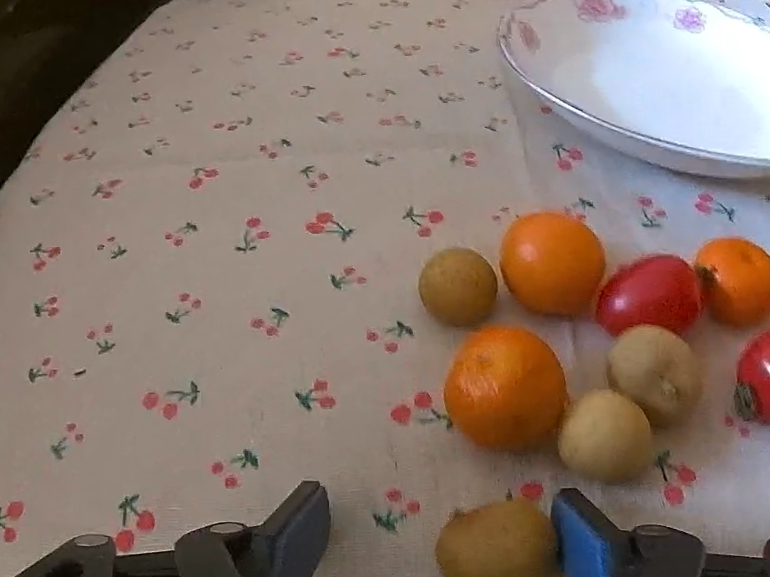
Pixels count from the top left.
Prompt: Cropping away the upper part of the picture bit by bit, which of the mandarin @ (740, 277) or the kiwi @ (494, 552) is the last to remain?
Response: the kiwi

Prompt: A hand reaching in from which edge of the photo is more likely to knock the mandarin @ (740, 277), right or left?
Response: right

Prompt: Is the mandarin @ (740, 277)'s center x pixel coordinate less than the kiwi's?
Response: no

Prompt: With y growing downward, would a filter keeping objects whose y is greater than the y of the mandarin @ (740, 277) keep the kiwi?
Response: yes

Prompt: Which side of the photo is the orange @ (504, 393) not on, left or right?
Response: left

